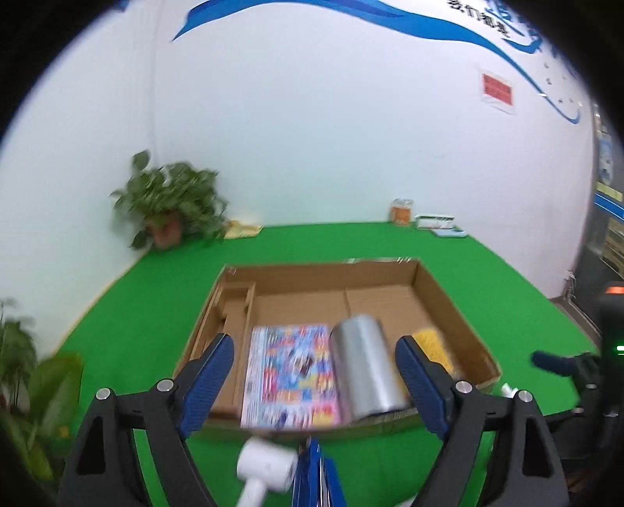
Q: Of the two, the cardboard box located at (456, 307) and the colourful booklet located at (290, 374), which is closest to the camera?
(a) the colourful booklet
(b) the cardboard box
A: (a) the colourful booklet
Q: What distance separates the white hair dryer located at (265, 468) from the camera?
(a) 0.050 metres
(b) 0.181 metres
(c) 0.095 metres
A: (b) 0.181 metres
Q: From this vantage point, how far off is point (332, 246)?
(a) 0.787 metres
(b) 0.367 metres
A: (a) 0.787 metres
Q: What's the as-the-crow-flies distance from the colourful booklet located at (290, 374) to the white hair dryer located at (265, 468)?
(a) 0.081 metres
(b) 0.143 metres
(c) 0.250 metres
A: (b) 0.143 metres
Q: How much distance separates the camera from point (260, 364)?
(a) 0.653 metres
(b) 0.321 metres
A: (b) 0.321 metres
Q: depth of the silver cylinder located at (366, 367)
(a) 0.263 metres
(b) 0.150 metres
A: (a) 0.263 metres
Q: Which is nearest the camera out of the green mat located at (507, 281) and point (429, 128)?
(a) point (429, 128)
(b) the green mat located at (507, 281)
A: (b) the green mat located at (507, 281)
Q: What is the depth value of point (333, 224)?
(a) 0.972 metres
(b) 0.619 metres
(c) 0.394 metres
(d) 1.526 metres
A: (a) 0.972 metres
